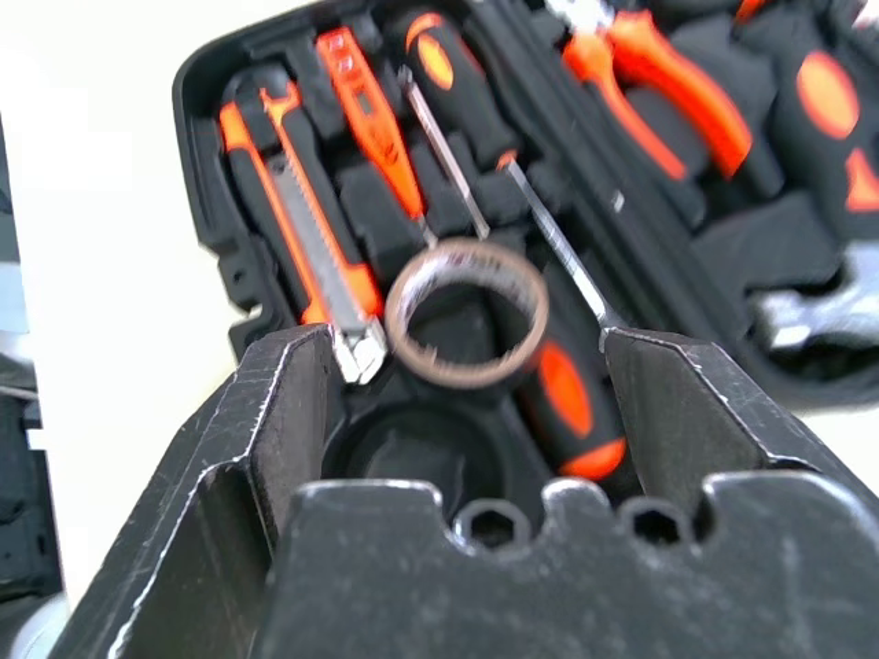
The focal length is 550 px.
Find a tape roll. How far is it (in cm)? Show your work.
Position in the image: (484, 264)
Endpoints: (388, 301), (545, 327)
Span in the image = sqrt((545 - 388)^2 + (327 - 301)^2) = 159 px
True span: about 5.2 cm
Distance = focal length * true span / span in the image = 550 * 5.2 / 159 = 18.0 cm
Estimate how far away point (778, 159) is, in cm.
21.6
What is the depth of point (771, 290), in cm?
19.6
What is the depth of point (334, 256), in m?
0.20
